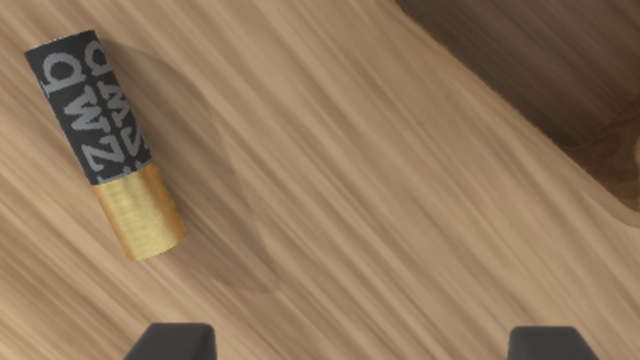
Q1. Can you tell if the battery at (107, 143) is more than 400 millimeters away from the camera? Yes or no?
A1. No.

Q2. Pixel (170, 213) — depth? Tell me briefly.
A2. Close to 203 millimeters.

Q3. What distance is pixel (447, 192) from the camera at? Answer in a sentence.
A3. I'd say 207 millimeters.

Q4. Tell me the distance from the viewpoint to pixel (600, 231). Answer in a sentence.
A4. It's roughly 208 millimeters from the lens.

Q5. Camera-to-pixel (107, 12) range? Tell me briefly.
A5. Depth: 197 millimeters.

